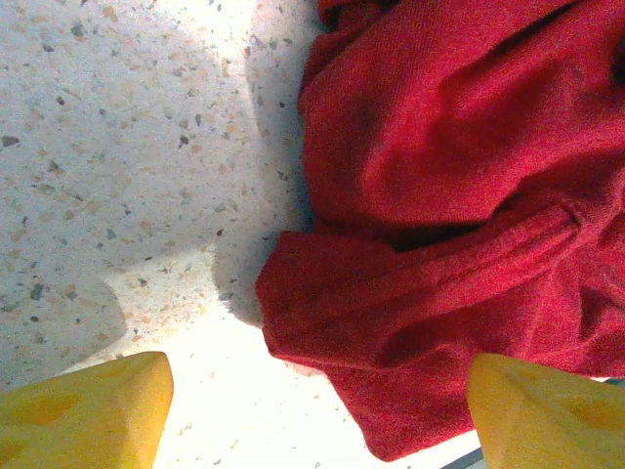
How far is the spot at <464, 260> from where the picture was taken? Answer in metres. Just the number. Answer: 0.105
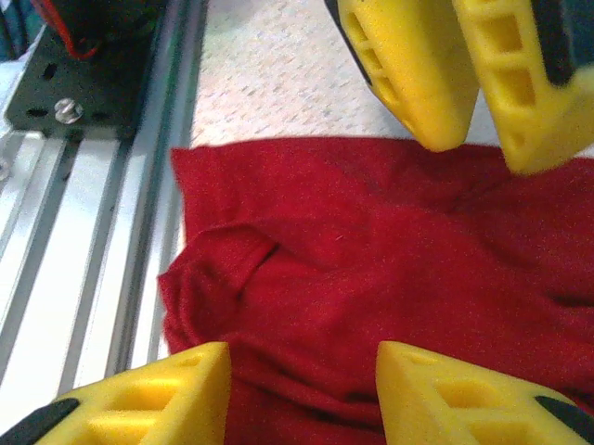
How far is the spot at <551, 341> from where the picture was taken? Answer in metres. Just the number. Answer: 0.133
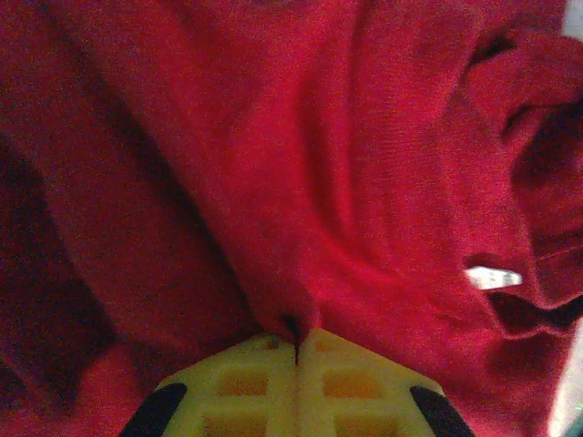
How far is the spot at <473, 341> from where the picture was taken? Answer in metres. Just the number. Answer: 0.144
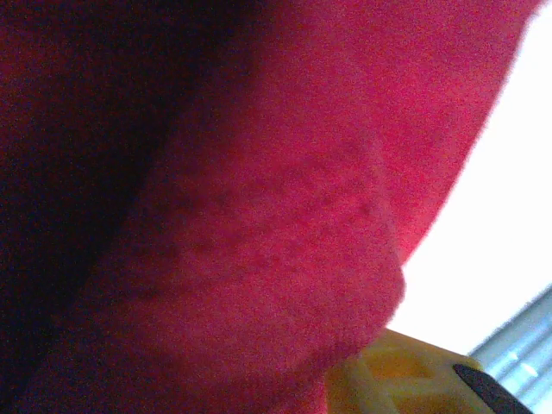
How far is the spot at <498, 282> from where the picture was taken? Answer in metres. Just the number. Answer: 0.179
